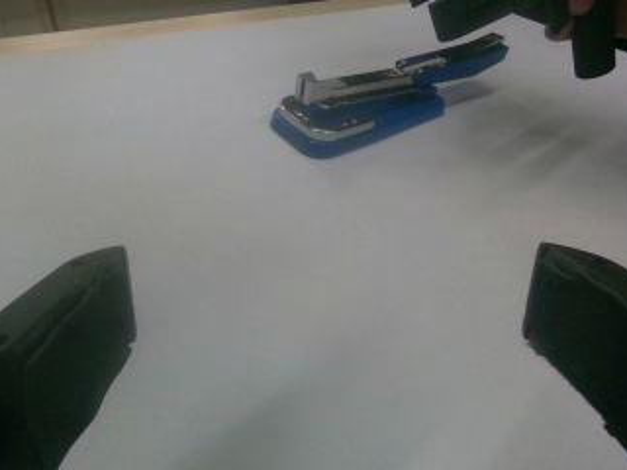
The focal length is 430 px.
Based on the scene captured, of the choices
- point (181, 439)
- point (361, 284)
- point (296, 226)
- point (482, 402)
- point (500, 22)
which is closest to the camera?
point (181, 439)

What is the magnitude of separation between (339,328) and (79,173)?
0.165 m

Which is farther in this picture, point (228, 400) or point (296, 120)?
point (296, 120)

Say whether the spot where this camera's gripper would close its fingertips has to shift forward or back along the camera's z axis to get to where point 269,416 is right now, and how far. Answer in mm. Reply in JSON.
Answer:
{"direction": "forward", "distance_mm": 33}

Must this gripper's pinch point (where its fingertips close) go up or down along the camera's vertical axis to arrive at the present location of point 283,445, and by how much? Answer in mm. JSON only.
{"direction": "down", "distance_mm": 63}

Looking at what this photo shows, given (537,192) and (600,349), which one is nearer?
(600,349)

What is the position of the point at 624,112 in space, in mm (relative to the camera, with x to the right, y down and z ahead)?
(265, -105, 379)

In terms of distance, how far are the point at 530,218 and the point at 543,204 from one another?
20mm

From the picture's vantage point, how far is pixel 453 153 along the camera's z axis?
29.3cm

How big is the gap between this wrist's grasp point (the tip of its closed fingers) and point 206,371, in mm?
73

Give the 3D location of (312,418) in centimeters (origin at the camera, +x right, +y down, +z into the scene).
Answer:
(-0.1, 6.4, 14.9)

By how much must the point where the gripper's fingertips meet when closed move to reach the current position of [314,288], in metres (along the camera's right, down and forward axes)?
(-0.002, 0.017, 0.077)

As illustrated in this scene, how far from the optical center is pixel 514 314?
19.7cm

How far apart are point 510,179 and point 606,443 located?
164mm

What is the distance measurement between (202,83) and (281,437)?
0.268 metres

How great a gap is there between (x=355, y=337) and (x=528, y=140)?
23.0 cm

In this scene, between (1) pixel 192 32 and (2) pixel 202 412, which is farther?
(1) pixel 192 32

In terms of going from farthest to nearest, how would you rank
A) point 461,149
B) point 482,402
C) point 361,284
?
point 461,149 → point 361,284 → point 482,402

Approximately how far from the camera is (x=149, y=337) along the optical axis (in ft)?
0.531

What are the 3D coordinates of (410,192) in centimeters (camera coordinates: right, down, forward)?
(5.6, -2.5, 25.4)

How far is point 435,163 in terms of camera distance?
0.281 m

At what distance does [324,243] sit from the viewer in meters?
0.213

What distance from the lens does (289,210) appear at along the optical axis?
8.95 inches

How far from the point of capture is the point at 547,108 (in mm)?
365

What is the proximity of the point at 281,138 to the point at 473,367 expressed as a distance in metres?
0.178

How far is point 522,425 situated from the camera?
15.9 cm

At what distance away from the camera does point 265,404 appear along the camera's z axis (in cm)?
15.0
